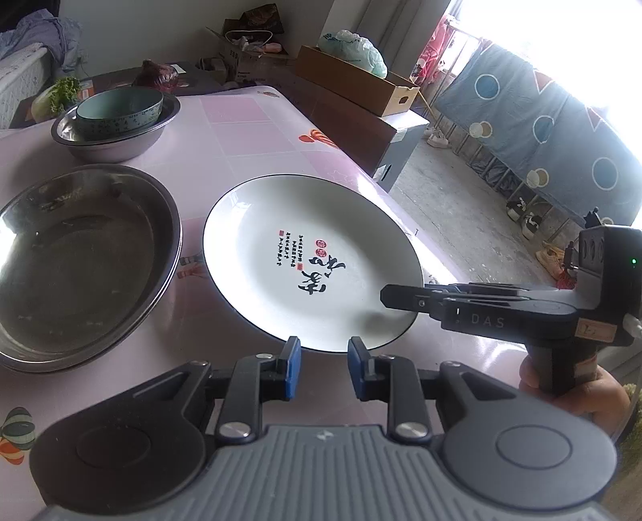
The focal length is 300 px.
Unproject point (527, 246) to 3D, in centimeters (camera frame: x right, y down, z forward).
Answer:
(134.2, -18.0, 163.6)

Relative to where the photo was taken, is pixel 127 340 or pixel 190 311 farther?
pixel 190 311

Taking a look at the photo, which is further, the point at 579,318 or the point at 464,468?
the point at 579,318

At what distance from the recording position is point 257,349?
0.198 meters

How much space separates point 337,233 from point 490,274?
4.158ft

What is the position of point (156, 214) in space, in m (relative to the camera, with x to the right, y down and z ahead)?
(-0.134, -0.047, 0.210)

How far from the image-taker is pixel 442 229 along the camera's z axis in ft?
4.422

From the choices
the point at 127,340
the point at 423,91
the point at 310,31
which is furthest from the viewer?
the point at 423,91

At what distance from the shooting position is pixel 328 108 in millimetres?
907

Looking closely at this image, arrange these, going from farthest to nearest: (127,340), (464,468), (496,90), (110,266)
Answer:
(496,90) > (110,266) > (127,340) > (464,468)

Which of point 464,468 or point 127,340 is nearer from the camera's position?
point 464,468

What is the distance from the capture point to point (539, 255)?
1566 millimetres

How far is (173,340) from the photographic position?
18.3 cm

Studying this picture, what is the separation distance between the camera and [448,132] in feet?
7.098

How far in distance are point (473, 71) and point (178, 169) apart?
94.92 inches

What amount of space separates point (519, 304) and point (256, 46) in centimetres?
165.9

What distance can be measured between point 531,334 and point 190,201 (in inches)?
11.73

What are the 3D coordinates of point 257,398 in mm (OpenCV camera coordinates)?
(-18, 34, 74)

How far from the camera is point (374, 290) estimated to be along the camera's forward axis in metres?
0.254

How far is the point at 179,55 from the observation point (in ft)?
4.142

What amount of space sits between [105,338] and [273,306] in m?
0.116

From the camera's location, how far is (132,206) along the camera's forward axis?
21.3cm

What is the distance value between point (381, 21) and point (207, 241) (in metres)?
1.558
